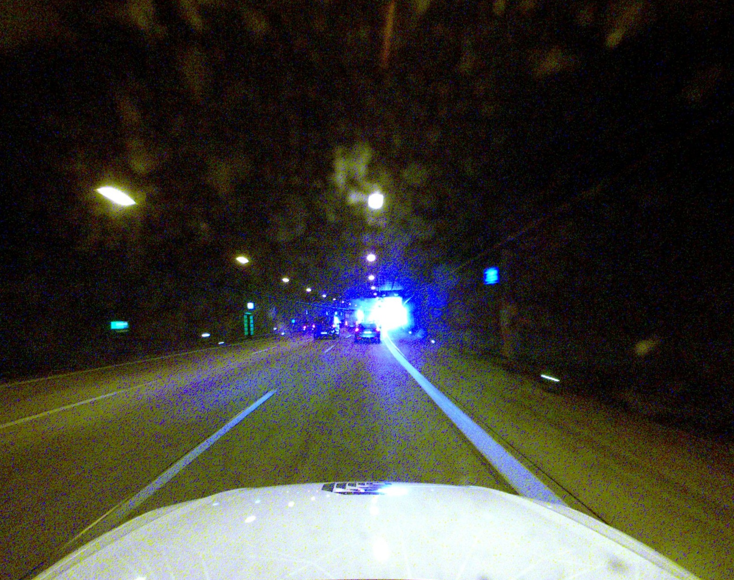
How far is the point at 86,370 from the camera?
47.1 ft

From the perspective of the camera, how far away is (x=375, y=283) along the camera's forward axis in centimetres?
4338

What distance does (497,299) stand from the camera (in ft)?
54.9

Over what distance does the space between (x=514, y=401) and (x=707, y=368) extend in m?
2.86

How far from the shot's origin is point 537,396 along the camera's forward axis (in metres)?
8.33

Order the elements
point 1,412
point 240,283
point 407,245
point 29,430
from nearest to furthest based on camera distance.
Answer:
point 29,430, point 1,412, point 407,245, point 240,283

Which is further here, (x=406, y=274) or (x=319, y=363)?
(x=406, y=274)

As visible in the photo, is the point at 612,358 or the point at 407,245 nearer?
the point at 612,358

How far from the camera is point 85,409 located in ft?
24.7

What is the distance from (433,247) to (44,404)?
1814 cm

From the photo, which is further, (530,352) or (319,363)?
(319,363)

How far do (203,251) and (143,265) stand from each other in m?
3.53

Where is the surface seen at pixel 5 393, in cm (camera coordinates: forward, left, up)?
(955, 847, -237)

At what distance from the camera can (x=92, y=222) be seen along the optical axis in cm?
1356

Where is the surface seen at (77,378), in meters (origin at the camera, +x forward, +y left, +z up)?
(12.05, 8.47, -2.57)

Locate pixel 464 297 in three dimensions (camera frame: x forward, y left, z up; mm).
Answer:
(22290, -4988, -412)

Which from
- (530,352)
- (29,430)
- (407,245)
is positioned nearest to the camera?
(29,430)

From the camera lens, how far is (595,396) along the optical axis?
26.1 feet

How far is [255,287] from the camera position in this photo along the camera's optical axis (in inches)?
1508

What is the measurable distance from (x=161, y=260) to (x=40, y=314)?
7355mm

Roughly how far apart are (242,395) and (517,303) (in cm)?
972

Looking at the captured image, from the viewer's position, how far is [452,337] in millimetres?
25799

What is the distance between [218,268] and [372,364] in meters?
14.4
